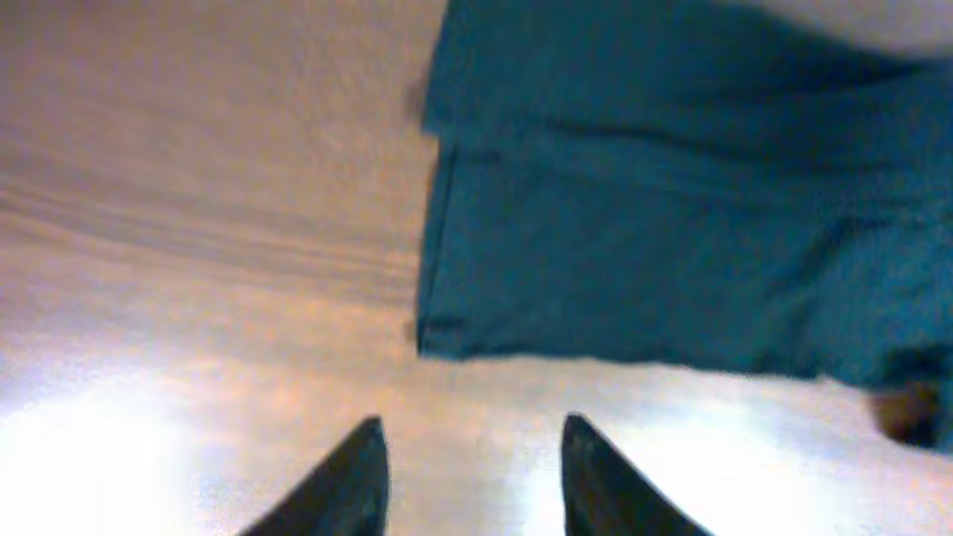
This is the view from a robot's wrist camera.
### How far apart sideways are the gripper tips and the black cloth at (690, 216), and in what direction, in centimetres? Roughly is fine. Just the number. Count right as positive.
14

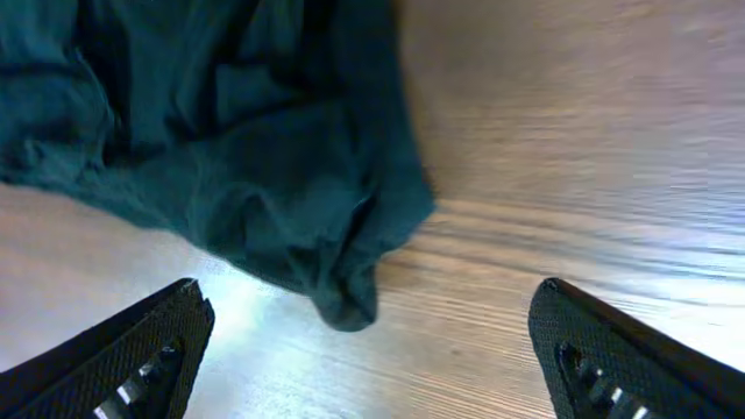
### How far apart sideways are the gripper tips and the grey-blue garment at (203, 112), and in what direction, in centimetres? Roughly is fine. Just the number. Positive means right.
-9

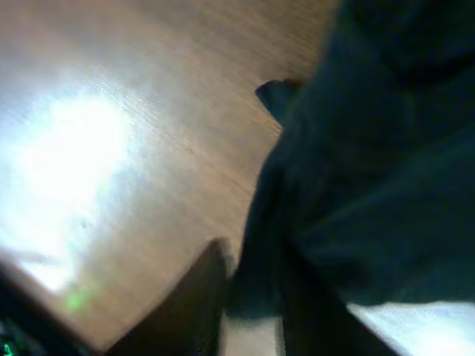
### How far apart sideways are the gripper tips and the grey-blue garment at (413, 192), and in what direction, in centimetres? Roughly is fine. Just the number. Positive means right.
9

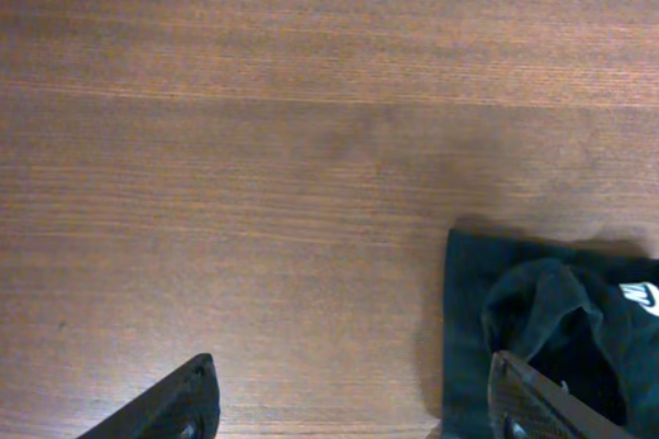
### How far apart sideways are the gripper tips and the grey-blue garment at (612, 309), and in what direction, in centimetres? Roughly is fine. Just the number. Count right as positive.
16

